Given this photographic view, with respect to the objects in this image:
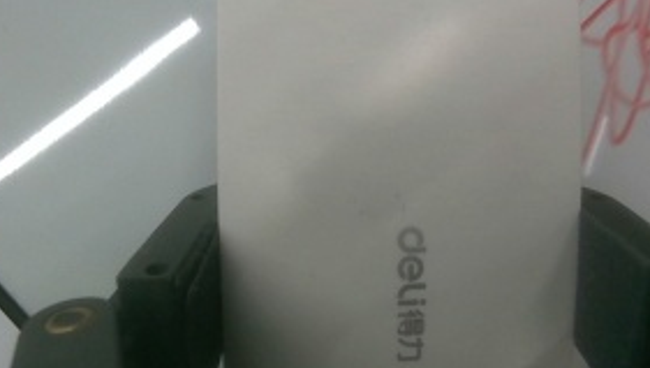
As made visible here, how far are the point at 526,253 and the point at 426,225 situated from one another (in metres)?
0.018

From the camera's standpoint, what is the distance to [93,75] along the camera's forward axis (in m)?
0.111

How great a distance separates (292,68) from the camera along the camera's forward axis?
0.269 ft

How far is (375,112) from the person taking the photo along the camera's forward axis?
0.082 metres

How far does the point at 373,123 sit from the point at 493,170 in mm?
21

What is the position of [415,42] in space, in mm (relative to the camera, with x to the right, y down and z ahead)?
(15, -23, 81)

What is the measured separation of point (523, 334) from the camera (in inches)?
3.32

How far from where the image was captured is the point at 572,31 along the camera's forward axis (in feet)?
0.268

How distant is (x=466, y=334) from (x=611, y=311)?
0.90 inches

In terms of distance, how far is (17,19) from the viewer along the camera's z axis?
0.358 feet

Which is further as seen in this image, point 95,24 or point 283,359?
point 95,24

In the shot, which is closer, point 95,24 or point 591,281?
point 591,281

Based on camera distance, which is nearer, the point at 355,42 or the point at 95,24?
the point at 355,42

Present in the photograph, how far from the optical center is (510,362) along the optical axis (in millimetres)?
84

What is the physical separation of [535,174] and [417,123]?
0.022m

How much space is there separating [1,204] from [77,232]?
0.017 m

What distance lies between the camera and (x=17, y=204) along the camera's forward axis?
0.360ft

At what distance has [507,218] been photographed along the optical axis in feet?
0.272

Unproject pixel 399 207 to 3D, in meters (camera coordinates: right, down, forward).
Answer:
(0.012, 0.004, 0.082)

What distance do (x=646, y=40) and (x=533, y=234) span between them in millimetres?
85

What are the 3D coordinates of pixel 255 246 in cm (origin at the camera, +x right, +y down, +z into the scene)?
(-1.1, 1.0, 8.4)
